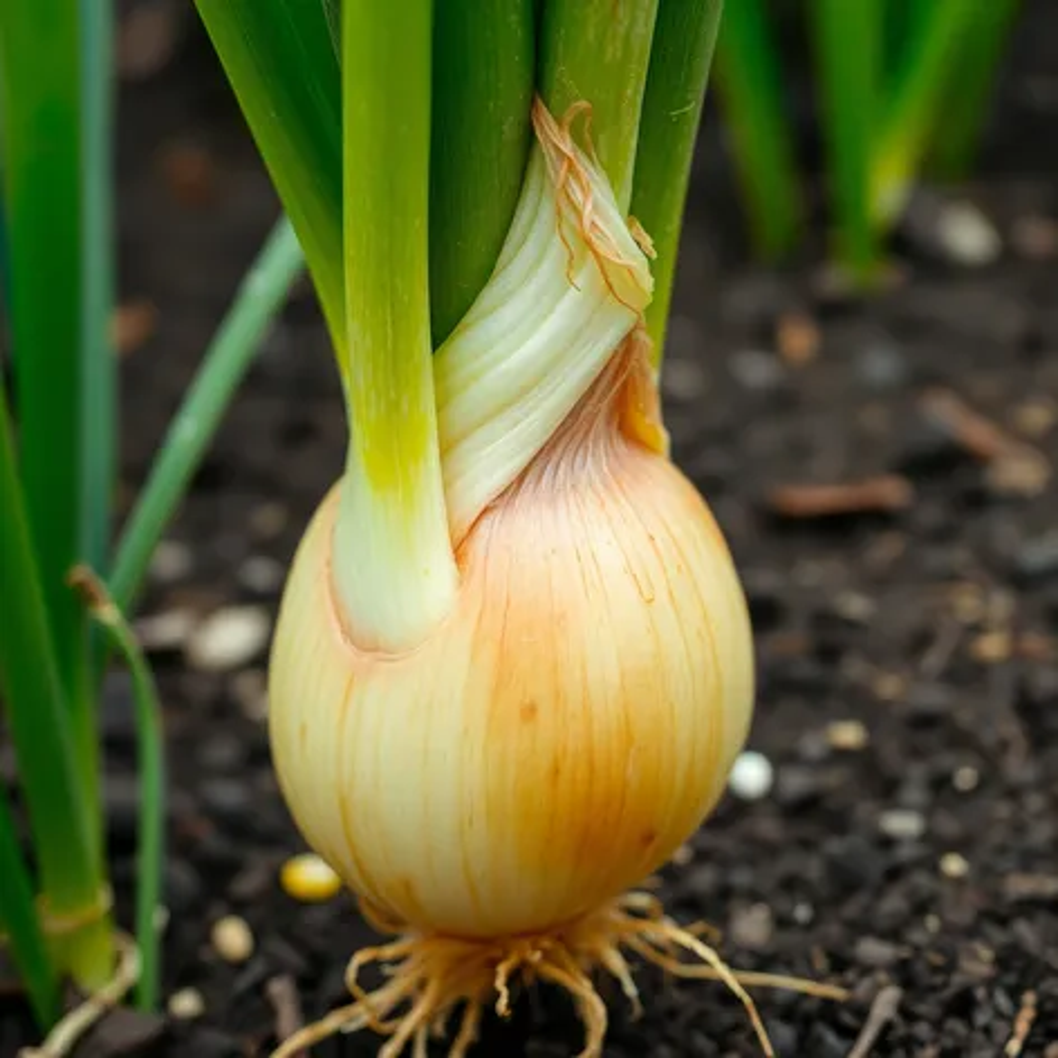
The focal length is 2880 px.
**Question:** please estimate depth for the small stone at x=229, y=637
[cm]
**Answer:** 62.3 centimetres

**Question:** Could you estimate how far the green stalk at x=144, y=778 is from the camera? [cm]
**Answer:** 47.4 centimetres

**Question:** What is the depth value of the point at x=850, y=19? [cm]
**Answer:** 72.1 centimetres

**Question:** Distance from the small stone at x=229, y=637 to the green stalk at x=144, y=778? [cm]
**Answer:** 15.0 centimetres

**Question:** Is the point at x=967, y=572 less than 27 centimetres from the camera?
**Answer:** nope

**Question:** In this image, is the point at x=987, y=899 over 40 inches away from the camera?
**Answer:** nope

